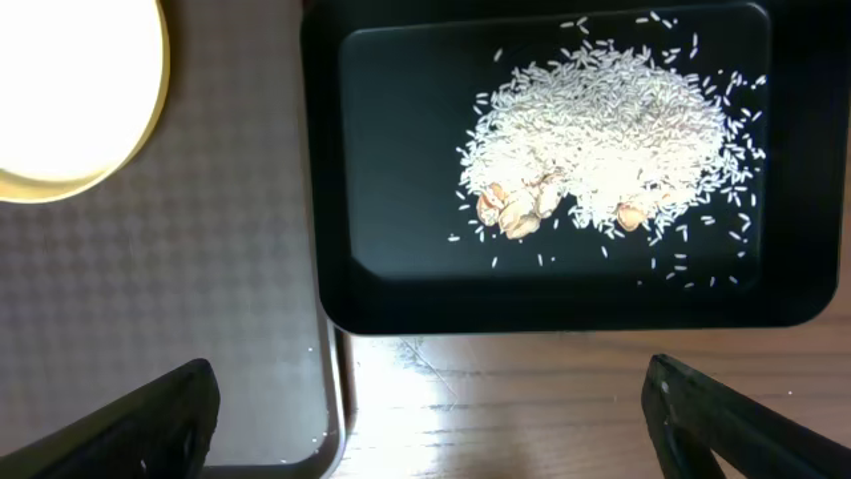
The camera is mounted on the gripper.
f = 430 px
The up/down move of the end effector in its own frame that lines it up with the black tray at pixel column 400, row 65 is 0.06m up.
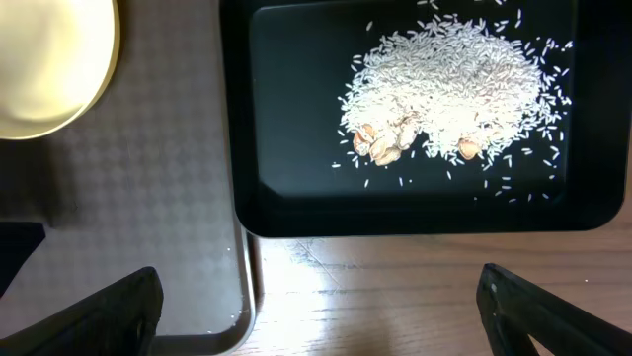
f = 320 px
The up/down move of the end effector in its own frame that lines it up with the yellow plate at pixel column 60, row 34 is 0.07m up.
